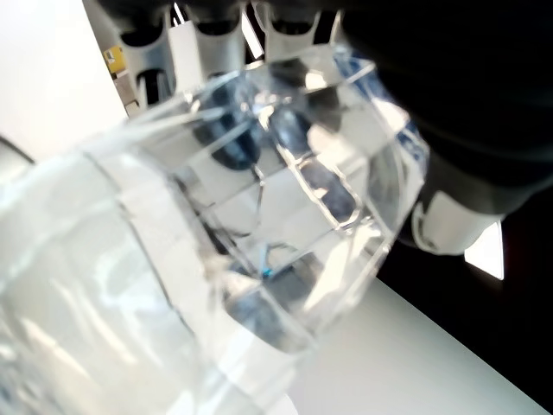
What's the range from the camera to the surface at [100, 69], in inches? ~21.3 in
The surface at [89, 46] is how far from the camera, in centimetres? ~51.8 cm
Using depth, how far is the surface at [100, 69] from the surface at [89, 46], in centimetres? ~5.3 cm
